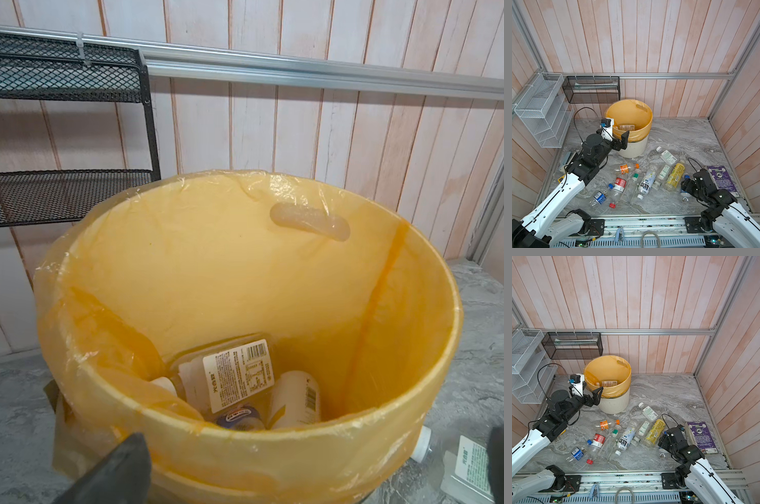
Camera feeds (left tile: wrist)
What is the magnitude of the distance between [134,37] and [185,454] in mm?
431

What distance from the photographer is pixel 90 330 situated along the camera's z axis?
211 millimetres

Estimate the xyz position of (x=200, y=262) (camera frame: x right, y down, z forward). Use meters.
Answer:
(-0.048, 0.010, 0.371)

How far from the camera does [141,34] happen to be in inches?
17.04

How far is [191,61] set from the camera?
0.422 metres

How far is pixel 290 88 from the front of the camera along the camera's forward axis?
506 mm

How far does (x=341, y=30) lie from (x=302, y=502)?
531 millimetres

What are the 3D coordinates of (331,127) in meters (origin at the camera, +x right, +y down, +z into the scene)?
(0.134, -0.192, 0.553)

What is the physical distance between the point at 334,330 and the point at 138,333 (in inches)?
8.18

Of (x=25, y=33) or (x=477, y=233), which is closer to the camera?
(x=25, y=33)

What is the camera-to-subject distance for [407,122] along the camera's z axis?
0.581 meters

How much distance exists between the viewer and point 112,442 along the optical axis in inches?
6.99

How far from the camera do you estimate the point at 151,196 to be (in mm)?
314

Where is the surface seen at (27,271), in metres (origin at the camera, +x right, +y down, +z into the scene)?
(-0.295, 0.024, 0.536)

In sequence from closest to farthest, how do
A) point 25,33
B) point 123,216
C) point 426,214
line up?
point 123,216 → point 25,33 → point 426,214

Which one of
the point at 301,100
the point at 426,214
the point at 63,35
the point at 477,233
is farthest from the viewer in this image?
the point at 477,233

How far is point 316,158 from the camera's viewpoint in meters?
0.576

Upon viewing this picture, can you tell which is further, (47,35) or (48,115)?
(48,115)

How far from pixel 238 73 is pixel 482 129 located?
1.722ft

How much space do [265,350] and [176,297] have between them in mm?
128

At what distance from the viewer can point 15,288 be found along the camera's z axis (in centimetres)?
54.2

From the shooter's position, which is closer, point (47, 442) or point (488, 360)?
point (47, 442)

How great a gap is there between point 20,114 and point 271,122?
0.298 meters
